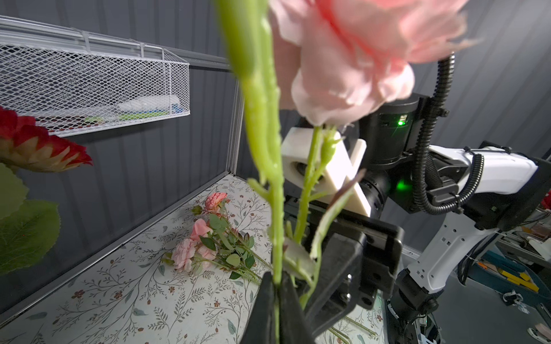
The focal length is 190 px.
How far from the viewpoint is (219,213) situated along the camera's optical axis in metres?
0.598

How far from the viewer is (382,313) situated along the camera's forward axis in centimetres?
53.2

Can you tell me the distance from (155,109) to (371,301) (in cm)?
47.6

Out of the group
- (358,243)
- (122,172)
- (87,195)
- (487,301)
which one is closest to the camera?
(358,243)

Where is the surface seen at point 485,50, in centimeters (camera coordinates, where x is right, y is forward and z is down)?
(56.9, 52.1, -30.7)

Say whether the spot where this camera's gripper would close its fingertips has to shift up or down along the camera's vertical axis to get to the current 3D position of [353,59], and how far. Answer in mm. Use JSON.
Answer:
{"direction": "up", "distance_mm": 80}

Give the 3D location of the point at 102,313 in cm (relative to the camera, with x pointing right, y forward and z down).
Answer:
(-35.9, 40.0, 27.6)

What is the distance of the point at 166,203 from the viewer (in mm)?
690

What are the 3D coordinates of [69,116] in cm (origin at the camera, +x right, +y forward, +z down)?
(-33.3, 31.1, -8.3)

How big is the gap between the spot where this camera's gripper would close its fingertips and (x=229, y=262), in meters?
0.455

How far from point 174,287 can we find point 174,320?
71mm

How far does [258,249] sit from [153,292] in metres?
0.287

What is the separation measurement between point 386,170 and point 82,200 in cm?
60.9

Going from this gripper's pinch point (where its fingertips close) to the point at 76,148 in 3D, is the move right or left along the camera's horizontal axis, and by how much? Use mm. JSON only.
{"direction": "left", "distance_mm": 208}

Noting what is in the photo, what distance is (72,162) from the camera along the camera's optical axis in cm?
20.5

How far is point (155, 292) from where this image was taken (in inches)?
17.80

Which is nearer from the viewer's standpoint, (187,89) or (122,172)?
(187,89)

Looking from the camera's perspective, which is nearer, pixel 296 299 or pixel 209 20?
pixel 296 299

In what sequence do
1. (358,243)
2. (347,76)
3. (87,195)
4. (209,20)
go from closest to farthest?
(347,76) < (358,243) < (87,195) < (209,20)

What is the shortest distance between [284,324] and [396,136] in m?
0.168

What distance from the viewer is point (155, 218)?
0.635 m

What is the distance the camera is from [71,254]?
0.459 metres

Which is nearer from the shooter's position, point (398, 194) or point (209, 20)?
point (398, 194)

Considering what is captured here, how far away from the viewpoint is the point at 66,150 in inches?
7.49

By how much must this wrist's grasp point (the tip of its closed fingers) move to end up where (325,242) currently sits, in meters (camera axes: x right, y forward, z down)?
(0.036, 0.047, -0.001)

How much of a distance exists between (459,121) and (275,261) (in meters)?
0.784

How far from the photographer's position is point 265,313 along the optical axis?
0.069 m
